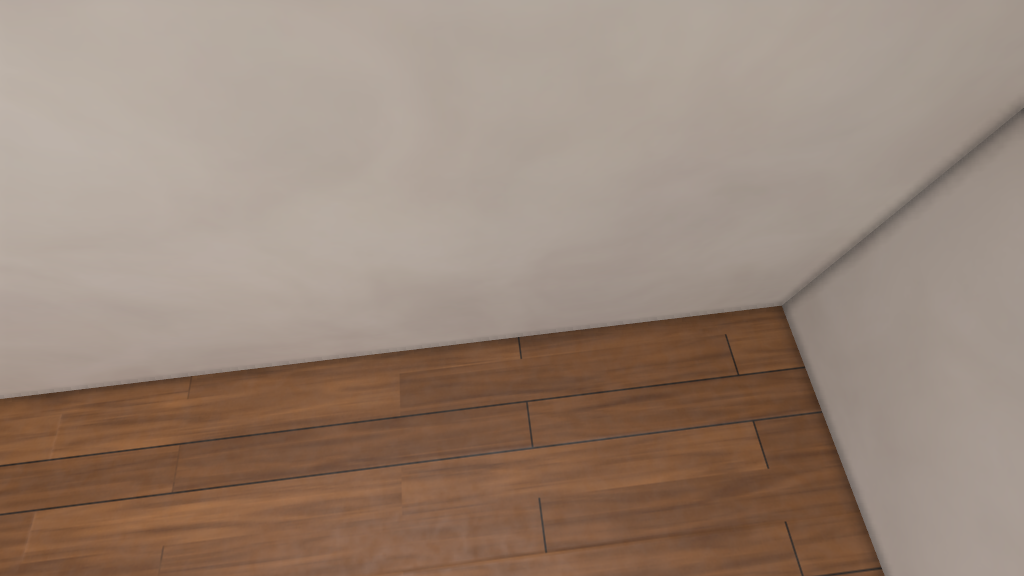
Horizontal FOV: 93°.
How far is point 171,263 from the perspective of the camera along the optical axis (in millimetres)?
905

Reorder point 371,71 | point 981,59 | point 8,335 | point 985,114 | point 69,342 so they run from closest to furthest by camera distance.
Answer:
point 371,71 < point 981,59 < point 985,114 < point 8,335 < point 69,342

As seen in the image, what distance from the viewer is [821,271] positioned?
1309 millimetres

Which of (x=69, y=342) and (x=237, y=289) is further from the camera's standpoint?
(x=69, y=342)

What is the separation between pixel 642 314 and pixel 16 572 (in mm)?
1816

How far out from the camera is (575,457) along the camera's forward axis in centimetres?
135.2

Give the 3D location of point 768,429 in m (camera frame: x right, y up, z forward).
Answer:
(0.721, -0.398, 1.369)

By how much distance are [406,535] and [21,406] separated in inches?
48.70

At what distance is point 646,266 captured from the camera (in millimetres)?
1154

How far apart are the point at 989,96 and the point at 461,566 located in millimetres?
1418

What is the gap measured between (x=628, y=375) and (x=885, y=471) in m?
0.643

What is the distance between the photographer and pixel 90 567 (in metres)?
1.270

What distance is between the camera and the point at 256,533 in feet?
4.243

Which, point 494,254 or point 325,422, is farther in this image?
point 325,422

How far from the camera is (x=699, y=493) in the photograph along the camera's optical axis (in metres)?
1.304

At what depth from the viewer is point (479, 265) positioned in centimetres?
105.2

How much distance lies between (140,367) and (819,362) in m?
1.908

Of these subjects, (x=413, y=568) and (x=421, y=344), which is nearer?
(x=413, y=568)

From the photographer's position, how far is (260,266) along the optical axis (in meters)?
0.951

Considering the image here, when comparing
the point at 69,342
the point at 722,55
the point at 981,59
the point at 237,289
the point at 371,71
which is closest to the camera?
the point at 371,71

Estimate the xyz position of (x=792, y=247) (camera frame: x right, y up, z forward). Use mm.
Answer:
(664, 96, 1153)

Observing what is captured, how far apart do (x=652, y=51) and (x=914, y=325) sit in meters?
0.895

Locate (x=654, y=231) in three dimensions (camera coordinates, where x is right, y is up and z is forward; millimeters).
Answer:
(295, 117, 1007)
